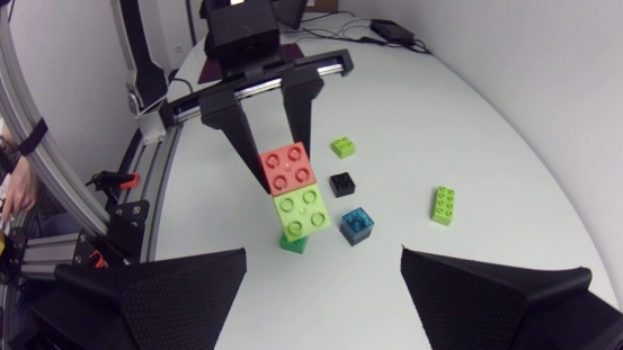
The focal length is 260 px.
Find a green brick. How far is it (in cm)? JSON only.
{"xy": [443, 208], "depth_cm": 37.4}
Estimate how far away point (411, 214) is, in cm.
39.0
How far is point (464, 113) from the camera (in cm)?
60.5
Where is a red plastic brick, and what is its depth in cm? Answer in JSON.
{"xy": [285, 161], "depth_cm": 17.2}
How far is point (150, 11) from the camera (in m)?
1.609
